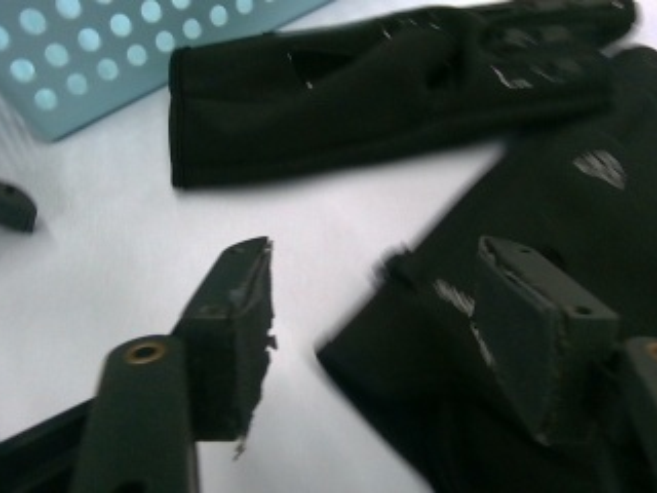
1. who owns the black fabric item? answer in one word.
can't tell
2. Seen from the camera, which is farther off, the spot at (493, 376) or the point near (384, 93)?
The point near (384, 93).
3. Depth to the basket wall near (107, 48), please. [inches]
7.8 in.
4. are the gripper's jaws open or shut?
open
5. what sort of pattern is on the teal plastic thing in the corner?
it has rows of round dots that look like holes.
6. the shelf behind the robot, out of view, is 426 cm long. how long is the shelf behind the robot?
426 cm
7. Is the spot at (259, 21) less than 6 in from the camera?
No.
